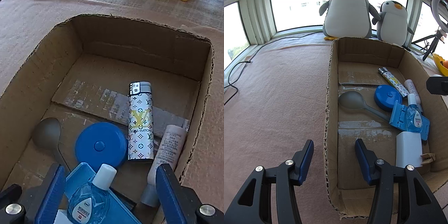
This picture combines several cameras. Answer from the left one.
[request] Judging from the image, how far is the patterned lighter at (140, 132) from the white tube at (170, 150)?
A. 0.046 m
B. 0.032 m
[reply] B
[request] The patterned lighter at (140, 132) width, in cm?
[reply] 2.2 cm
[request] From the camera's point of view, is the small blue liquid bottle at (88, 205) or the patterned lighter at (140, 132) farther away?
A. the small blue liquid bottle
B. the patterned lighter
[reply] B
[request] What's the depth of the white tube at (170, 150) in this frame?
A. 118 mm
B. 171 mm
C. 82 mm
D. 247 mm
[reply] B
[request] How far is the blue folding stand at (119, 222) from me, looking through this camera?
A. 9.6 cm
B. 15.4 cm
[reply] B
